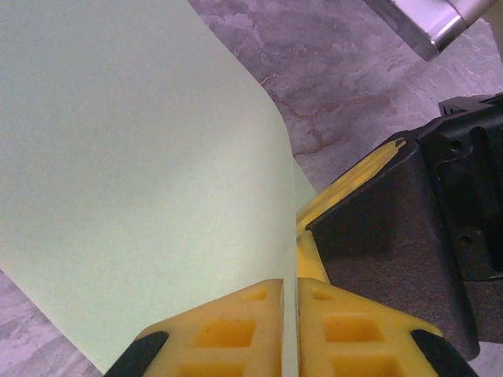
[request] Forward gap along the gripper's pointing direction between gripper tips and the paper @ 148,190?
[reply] 3.1 cm.
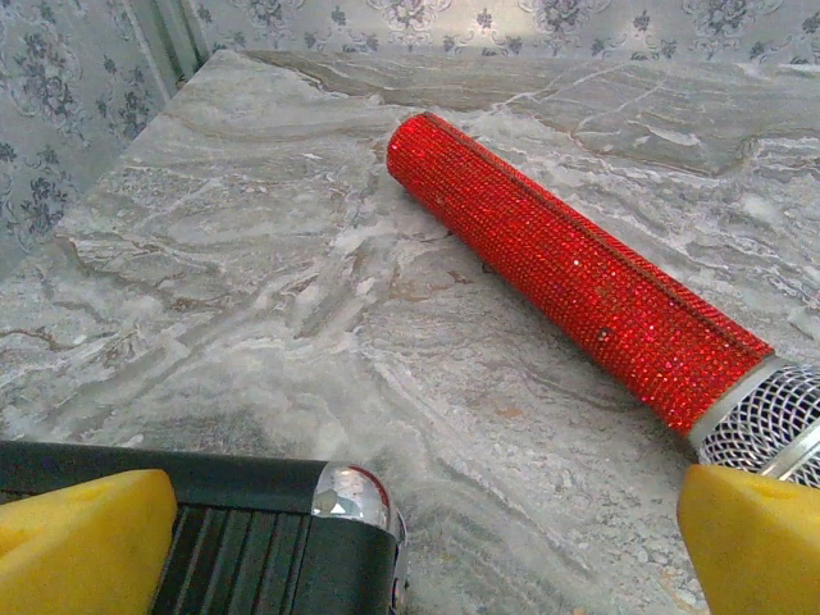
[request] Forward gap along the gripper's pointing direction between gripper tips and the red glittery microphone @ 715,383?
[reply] 5.5 cm.
